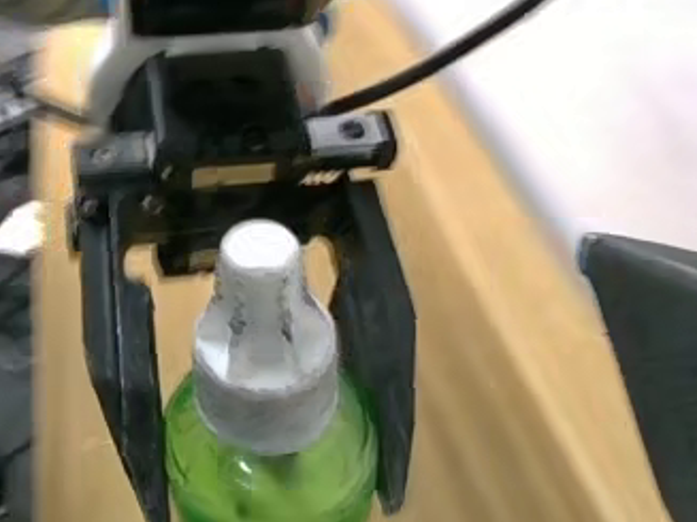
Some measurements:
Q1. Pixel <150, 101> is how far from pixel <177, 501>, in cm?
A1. 8.6 centimeters

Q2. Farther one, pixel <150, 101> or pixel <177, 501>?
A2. pixel <150, 101>

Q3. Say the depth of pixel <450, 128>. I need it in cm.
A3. 56.7 centimeters

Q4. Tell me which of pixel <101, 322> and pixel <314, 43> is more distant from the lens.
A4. pixel <314, 43>

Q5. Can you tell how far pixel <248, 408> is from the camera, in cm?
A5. 14.0 centimeters

